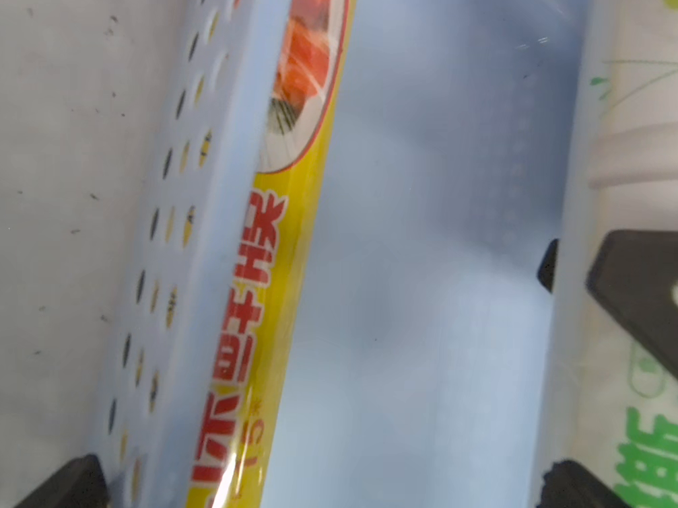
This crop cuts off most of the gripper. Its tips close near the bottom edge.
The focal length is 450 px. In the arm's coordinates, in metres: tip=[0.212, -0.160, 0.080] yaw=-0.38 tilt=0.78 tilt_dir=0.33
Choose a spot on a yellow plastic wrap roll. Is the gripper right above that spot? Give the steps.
Yellow plastic wrap roll: at (252, 335)
Where the gripper would land: (266, 437)
Error right in the image: about -0.005 m
Error up in the image: about 0.026 m
Image right, in the arm's axes = (cos(yaw), sin(yaw)) = (cos(-0.38), sin(-0.38)) = (0.929, -0.371)
Image up, in the arm's axes = (-sin(yaw), cos(yaw)) = (0.371, 0.929)
Move = error right * image right + error up * image up = -0.005 * (0.929, -0.371) + 0.026 * (0.371, 0.929) = (0.005, 0.026) m
Goal = tip + move = (0.212, -0.160) + (0.005, 0.026) = (0.217, -0.134) m
Distance to move = sqrt(0.005^2 + 0.026^2) = 0.026 m
Lined up (within 0.02 m)? 0.026 >= 0.02, so no
